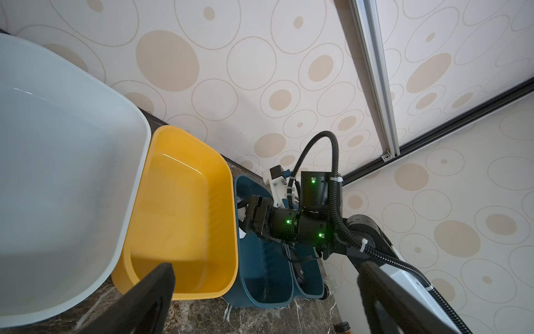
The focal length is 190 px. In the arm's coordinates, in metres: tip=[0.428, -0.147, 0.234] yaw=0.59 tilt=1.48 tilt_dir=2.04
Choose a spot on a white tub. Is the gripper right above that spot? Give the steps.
White tub: pixel (75, 132)
Spot straight below the gripper: below the image
Error right in the image ≈ -0.146 m
Error up in the image ≈ 0.181 m
Image right, in the arm's axes = (cos(yaw), sin(yaw)) = (cos(0.59), sin(0.59)) = (0.831, 0.556)
Image up, in the arm's axes = (-sin(yaw), cos(yaw)) = (-0.556, 0.831)
Move = error right × image right + error up × image up = -0.146 × (0.831, 0.556) + 0.181 × (-0.556, 0.831) = (-0.222, 0.069) m
Target = tip + move = (0.428, -0.147) + (-0.222, 0.069) = (0.206, -0.078) m
Distance to move = √((-0.222)² + 0.069²) = 0.232 m
Lined up (within 0.02 m)? 0.232 ≥ 0.02, so no
